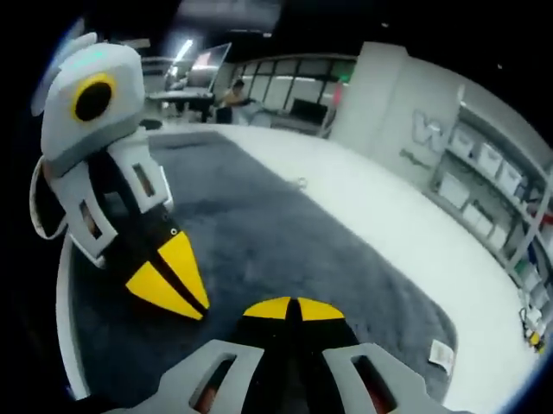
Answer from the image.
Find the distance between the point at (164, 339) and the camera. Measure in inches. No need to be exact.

approx. 3 in

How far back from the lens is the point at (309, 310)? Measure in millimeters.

approx. 91 mm

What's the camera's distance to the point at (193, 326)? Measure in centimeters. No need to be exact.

approx. 9 cm

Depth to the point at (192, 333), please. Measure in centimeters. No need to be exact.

approx. 8 cm

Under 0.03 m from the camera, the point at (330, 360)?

no

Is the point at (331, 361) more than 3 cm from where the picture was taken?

yes

